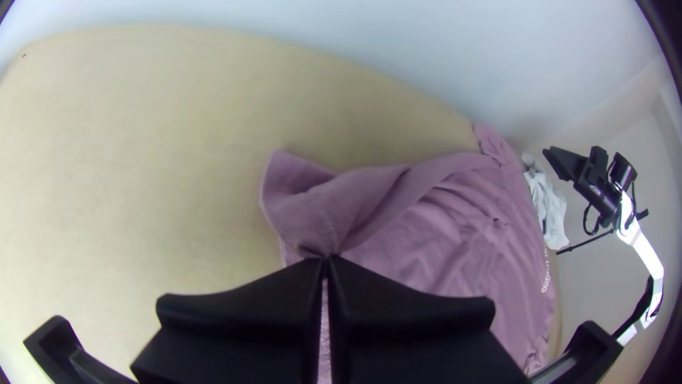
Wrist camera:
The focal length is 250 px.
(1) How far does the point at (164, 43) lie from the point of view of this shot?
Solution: Its depth is about 0.146 m.
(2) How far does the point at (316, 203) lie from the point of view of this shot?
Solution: Its depth is about 0.151 m.
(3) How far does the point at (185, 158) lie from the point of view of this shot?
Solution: Its depth is about 0.129 m.
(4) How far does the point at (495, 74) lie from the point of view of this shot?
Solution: Its depth is about 0.404 m.
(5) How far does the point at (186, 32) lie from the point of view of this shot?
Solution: Its depth is about 0.161 m.
